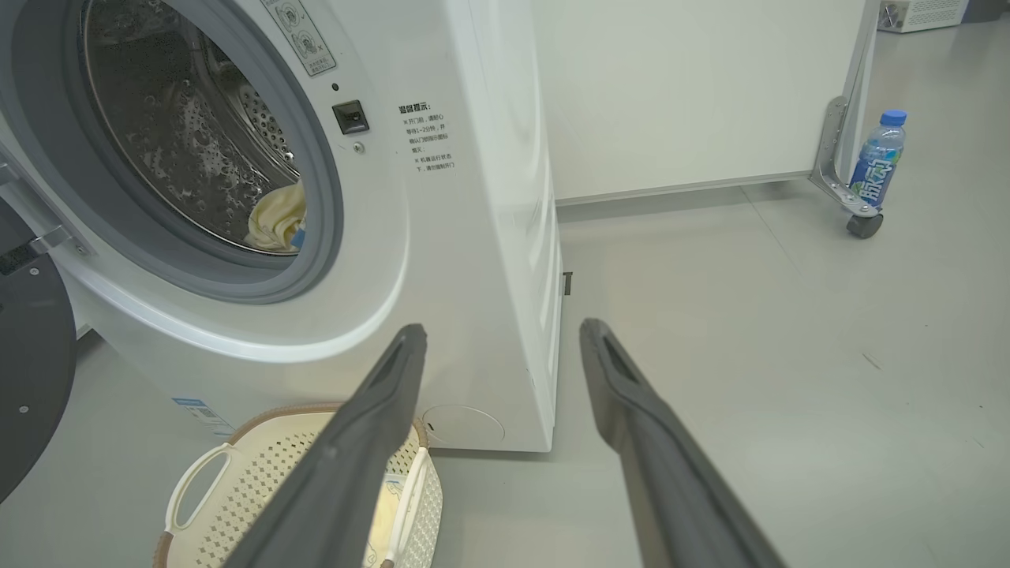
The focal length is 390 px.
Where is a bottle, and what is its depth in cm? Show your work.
Position in the image: (881, 151)
Edges: (862, 198), (898, 110)
Span in pixels = sqrt((898 - 862)^2 + (198 - 110)^2) = 95 px
Physical span: about 17.3 cm
Distance from the camera = focal length * physical span / span in pixels = 390 * 17.3 / 95 = 71.0 cm
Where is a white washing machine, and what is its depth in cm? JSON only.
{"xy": [187, 103], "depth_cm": 56.2}
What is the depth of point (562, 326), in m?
0.740
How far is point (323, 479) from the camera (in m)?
0.061
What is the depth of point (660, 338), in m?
0.680
